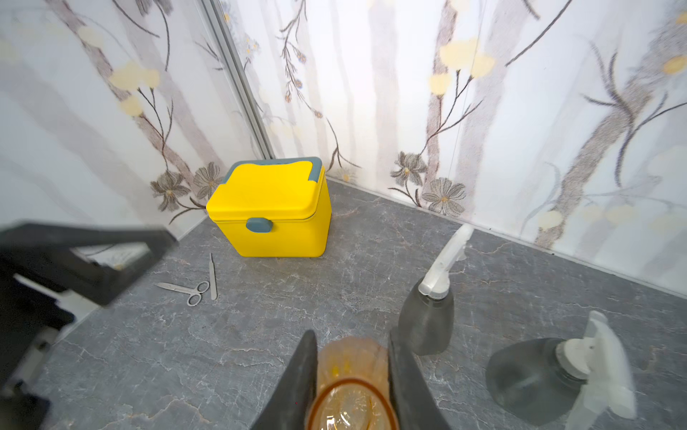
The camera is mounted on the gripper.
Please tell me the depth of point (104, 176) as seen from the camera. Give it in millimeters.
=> 513 mm.
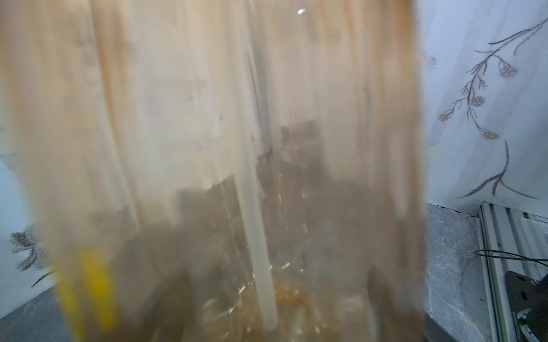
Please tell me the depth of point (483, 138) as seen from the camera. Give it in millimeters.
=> 461 mm.
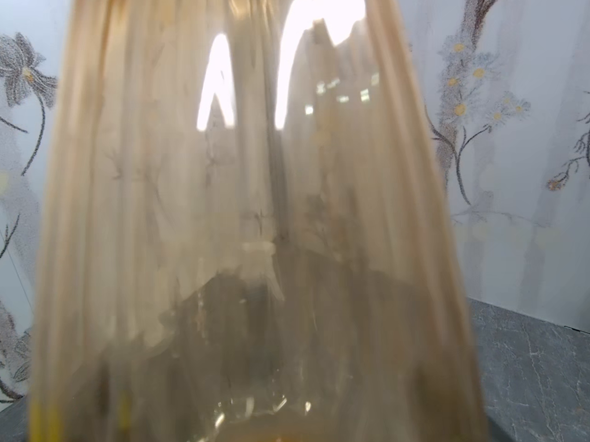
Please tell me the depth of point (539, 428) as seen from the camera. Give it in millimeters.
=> 407 mm.
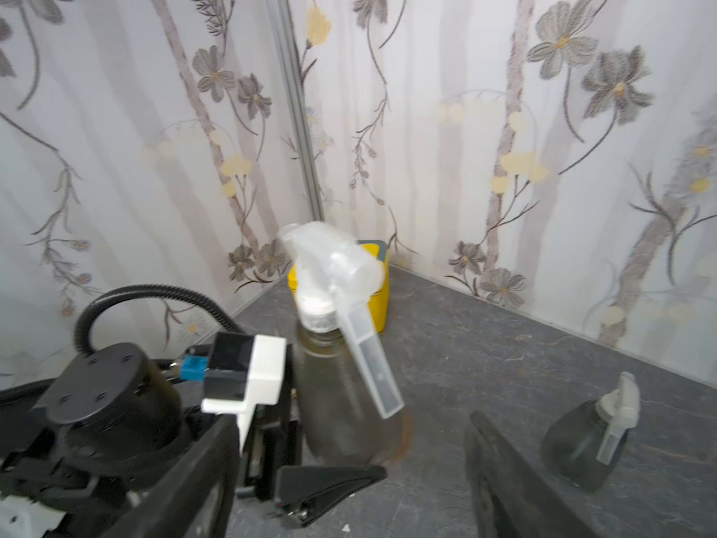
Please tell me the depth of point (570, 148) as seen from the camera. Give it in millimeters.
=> 541 mm.
